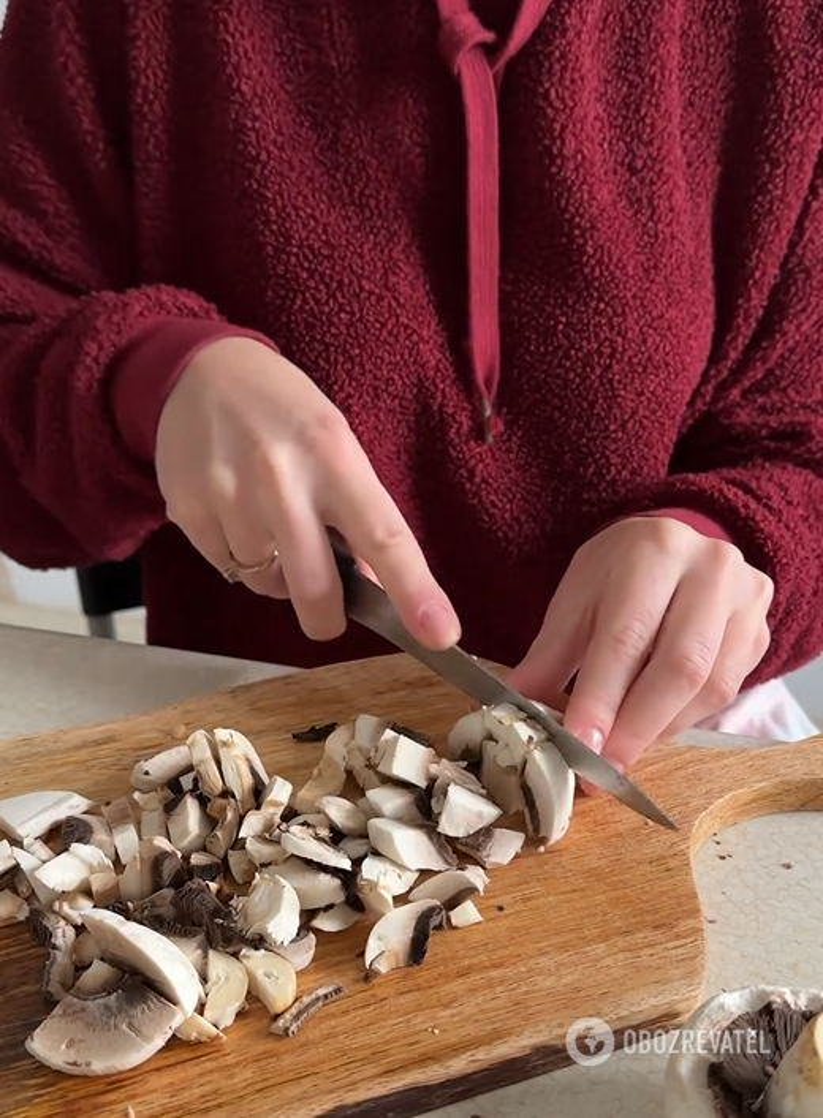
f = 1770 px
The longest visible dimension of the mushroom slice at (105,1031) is 48 millimetres.
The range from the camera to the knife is 646 millimetres.
